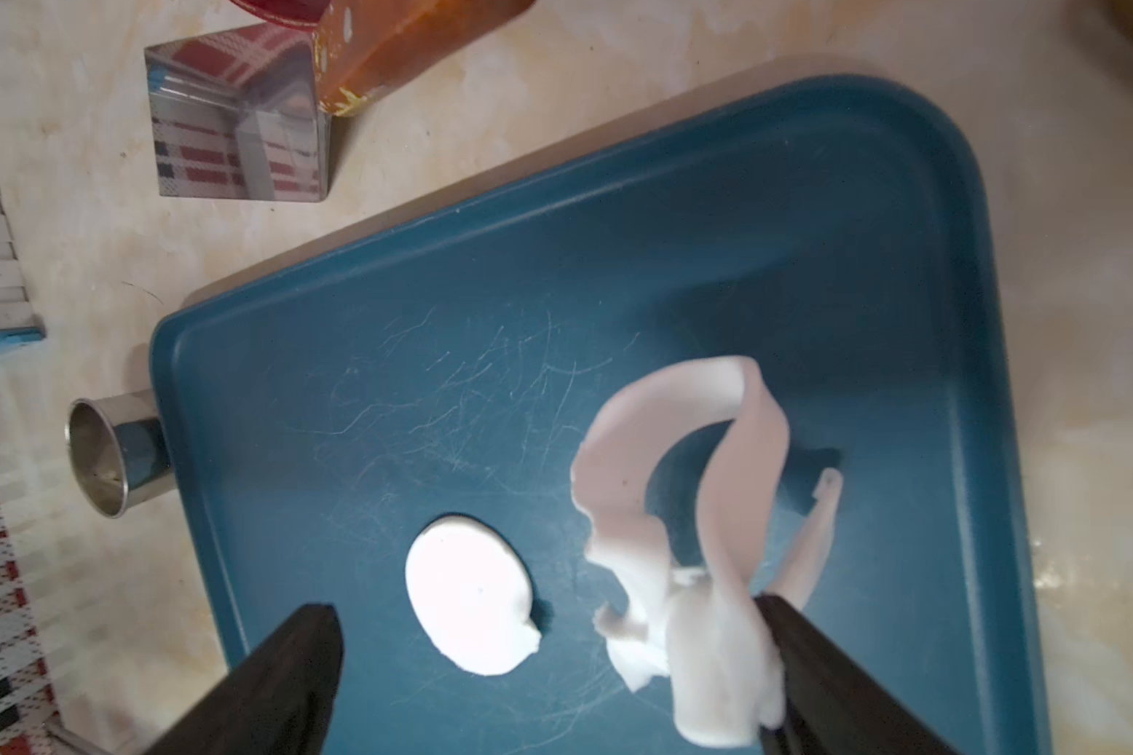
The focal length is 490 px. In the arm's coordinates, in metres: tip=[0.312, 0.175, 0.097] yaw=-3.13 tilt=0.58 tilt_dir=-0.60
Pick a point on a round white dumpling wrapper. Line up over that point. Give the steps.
Round white dumpling wrapper: pixel (464, 575)
Spot straight below the gripper: (585, 574)
Offset right in the picture: about -0.074 m
Offset up in the picture: about -0.048 m
Picture right, in the arm's axes = (cos(yaw), sin(yaw)) = (cos(-3.13), sin(-3.13)) = (-1.000, -0.012)
Picture up, in the arm's axes = (-sin(yaw), cos(yaw)) = (0.012, -1.000)
Move = offset right * picture right + offset up * picture up = -0.074 * (-1.000, -0.012) + (-0.048) * (0.012, -1.000) = (0.073, 0.049) m
New position = tip + move = (0.312, 0.175) + (0.073, 0.049) = (0.385, 0.224) m
Distance to move = sqrt(0.073^2 + 0.049^2) = 0.088 m
Lined up to begin with (within 0.02 m)? 0.088 >= 0.02, so no
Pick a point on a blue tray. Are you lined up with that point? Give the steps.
Blue tray: pixel (387, 387)
Spot straight below the gripper: (585, 574)
Offset right in the picture: about -0.115 m
Offset up in the picture: about 0.021 m
Picture right, in the arm's axes = (cos(yaw), sin(yaw)) = (cos(-3.13), sin(-3.13)) = (-1.000, -0.012)
Picture up, in the arm's axes = (-sin(yaw), cos(yaw)) = (0.012, -1.000)
Move = offset right * picture right + offset up * picture up = -0.115 * (-1.000, -0.012) + 0.021 * (0.012, -1.000) = (0.115, -0.020) m
New position = tip + move = (0.312, 0.175) + (0.115, -0.020) = (0.427, 0.155) m
Distance to move = sqrt(0.115^2 + (-0.020)^2) = 0.117 m
Lined up (within 0.02 m)? 0.117 >= 0.02, so no
